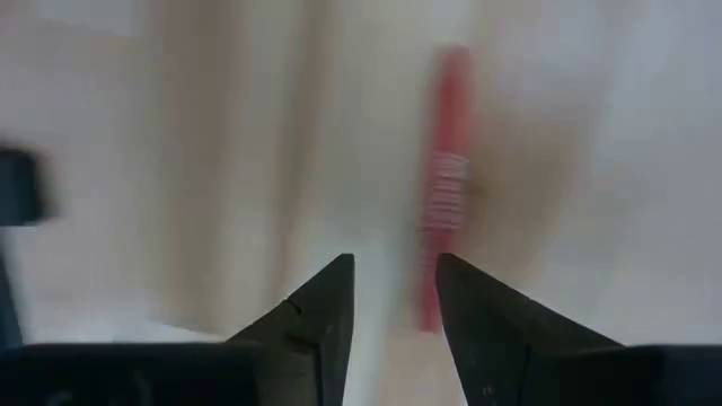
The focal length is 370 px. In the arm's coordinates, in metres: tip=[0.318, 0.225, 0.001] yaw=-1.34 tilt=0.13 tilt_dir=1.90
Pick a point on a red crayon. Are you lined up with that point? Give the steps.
Red crayon: at (443, 226)
Going straight down, the gripper lands at: (397, 248)
Gap right in the image ~ 0.014 m
Gap up in the image ~ 0.009 m
Image right, in the arm's axes = (cos(yaw), sin(yaw)) = (cos(-1.34), sin(-1.34)) = (0.229, -0.973)
Image up, in the arm's axes = (-sin(yaw), cos(yaw)) = (0.973, 0.229)
Move = gap right * image right + gap up * image up = 0.014 * (0.229, -0.973) + 0.009 * (0.973, 0.229) = (0.012, -0.012) m
New position = tip + move = (0.318, 0.225) + (0.012, -0.012) = (0.330, 0.213) m
Length of the move = sqrt(0.012**2 + (-0.012)**2) = 0.017 m
Lined up (within 0.02 m)? 0.017 < 0.02, so yes
